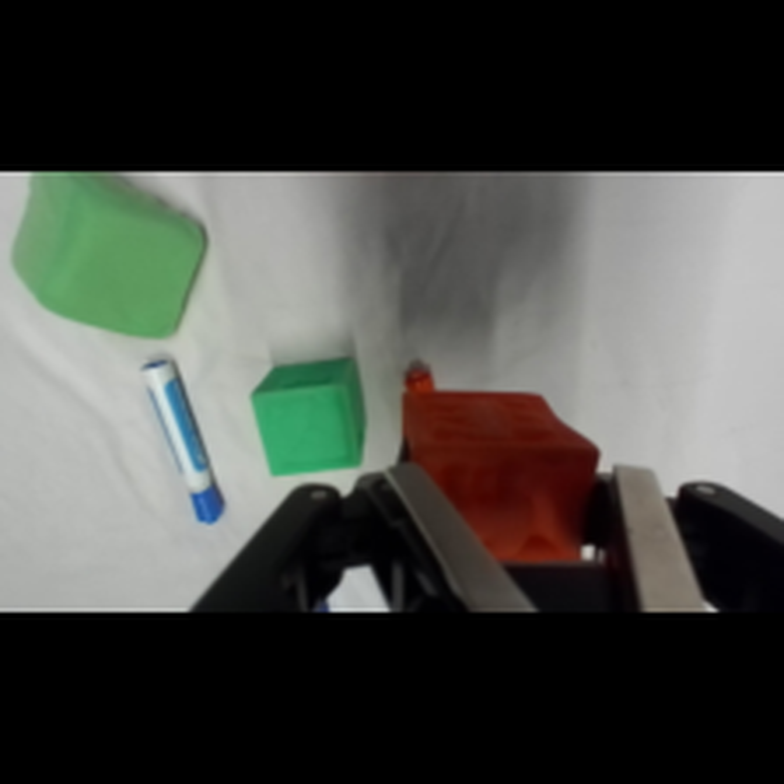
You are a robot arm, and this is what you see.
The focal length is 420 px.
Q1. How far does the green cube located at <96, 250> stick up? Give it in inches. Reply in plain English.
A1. As it sits, the green cube located at <96, 250> is 1.8 inches tall.

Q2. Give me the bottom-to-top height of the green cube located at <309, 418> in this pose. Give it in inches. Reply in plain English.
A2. The green cube located at <309, 418> rises 2.0 inches from the table.

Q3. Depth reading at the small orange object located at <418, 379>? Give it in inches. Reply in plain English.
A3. Looking through the camera, the small orange object located at <418, 379> is about 10.8 inches away.

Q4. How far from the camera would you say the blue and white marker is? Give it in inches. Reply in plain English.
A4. Relative to the camera, the blue and white marker sits at a depth of 10.9 inches.

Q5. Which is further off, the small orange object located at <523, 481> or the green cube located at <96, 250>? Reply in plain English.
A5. Ranking the small orange object located at <523, 481> and the green cube located at <96, 250> by depth, the farther comes out as the green cube.

